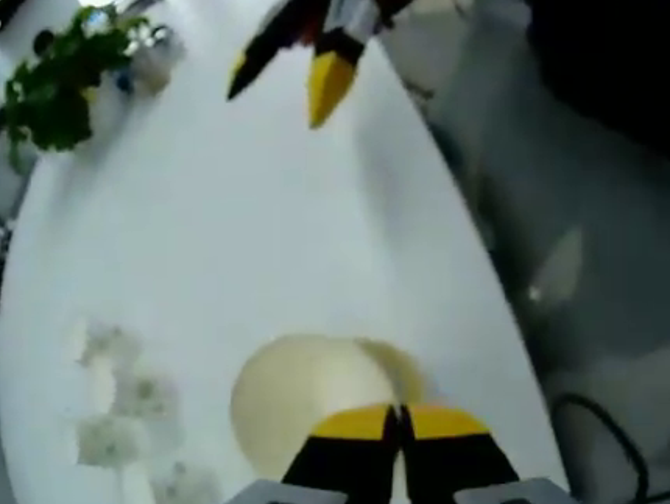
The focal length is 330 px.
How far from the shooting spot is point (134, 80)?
0.54 metres

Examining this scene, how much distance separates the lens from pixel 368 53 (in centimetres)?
40.9

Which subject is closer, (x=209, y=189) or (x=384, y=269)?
(x=384, y=269)

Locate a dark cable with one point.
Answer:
[642, 478]

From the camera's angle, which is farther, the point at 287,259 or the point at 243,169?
the point at 243,169

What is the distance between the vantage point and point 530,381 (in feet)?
0.68

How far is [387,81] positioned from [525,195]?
0.23 m

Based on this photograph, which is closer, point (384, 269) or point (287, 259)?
point (384, 269)

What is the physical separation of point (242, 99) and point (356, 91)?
181 mm

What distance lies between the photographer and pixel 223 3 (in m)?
0.74

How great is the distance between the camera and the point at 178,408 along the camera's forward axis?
28.8 cm

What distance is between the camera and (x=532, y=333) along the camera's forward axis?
241mm

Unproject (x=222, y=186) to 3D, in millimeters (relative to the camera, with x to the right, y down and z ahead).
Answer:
(-138, -78, 380)

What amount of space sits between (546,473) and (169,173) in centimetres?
55.3

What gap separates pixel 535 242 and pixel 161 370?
1.279ft

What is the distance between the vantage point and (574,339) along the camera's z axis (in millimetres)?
200

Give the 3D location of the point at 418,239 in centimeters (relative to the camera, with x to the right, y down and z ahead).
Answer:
(7.2, -1.1, 28.0)

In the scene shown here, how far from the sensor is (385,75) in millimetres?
378
